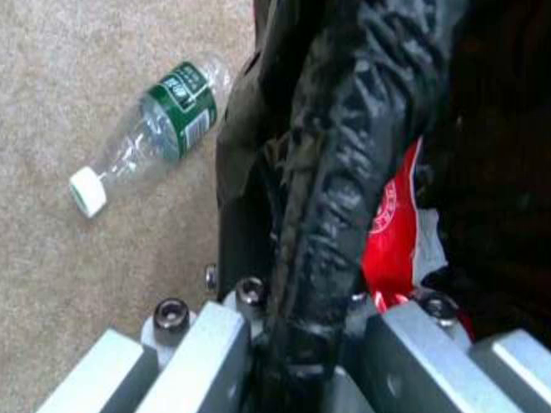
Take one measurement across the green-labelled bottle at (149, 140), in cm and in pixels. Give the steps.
Real size ≈ 23.0 cm
Edges: (85, 217), (220, 59)
Size in the image = √((220 - 85)² + (217 - 59)²) = 208 px
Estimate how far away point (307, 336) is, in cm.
8.2
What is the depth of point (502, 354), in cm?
8.0
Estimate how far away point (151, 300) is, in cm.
37.9
